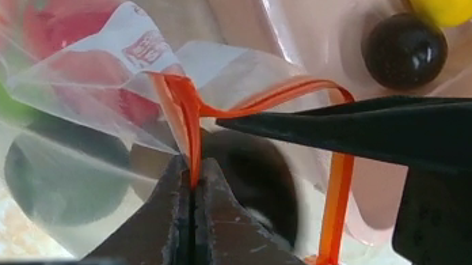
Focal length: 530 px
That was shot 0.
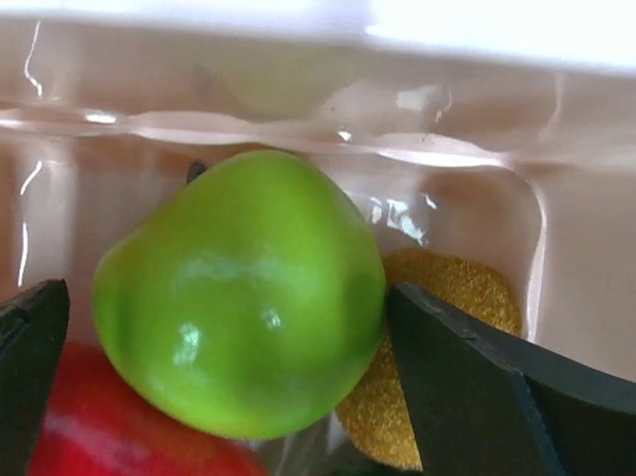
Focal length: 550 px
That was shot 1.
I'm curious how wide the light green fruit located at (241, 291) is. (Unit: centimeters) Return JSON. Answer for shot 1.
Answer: {"estimate_cm": 7.4}
